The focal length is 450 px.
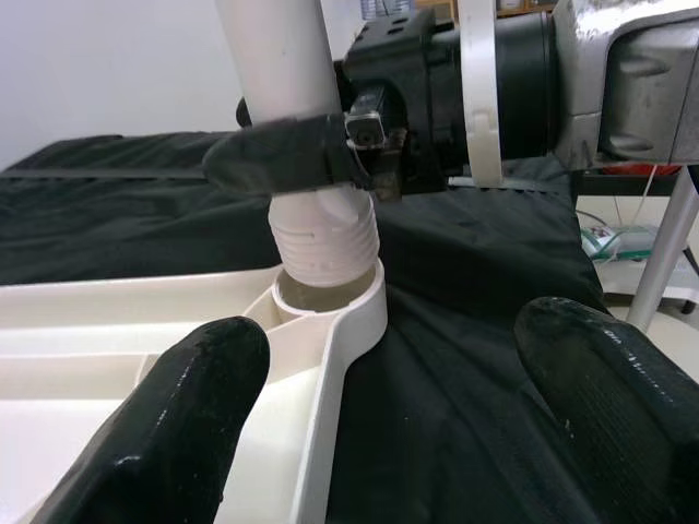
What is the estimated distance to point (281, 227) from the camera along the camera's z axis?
204 millimetres

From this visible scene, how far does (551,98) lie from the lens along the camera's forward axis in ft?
0.459

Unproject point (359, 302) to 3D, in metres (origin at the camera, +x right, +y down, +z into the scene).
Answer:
(0.002, 0.021, 0.215)

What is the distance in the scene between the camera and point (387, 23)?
0.160 m

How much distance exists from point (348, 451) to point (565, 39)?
175 millimetres

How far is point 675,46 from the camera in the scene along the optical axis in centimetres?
11.1

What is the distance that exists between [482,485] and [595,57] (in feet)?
0.519

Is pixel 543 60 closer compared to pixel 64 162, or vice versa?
pixel 543 60

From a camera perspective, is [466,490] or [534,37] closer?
[534,37]

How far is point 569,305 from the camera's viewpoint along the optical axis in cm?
8.7

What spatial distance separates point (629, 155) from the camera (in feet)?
0.440

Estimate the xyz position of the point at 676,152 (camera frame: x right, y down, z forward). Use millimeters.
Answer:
(92, -31, 127)

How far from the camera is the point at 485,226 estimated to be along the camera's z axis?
305 millimetres

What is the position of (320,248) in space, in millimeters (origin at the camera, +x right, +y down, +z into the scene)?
(-16, -5, 204)

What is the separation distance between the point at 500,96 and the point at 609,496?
0.382 feet

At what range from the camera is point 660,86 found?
0.117 metres

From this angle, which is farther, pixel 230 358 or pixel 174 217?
pixel 174 217

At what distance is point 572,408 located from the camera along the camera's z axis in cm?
7.7

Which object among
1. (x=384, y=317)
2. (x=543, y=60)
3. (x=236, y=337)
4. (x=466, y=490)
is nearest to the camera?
(x=236, y=337)

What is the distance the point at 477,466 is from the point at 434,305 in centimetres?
9.4

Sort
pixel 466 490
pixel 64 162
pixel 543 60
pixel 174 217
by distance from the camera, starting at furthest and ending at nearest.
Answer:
pixel 64 162
pixel 174 217
pixel 466 490
pixel 543 60

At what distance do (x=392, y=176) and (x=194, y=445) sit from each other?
4.49 inches

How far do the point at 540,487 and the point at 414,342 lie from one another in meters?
0.089
